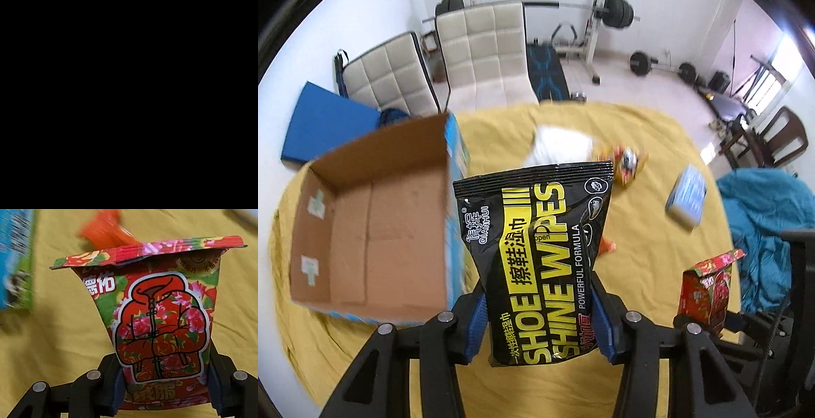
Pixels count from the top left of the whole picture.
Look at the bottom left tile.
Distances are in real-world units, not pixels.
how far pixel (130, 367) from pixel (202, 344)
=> 4.6cm
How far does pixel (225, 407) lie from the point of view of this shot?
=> 6.7cm
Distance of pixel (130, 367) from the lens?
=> 11.3cm
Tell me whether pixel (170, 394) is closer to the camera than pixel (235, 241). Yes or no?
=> no
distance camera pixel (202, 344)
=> 10.3cm
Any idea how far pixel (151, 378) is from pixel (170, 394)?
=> 1.8cm
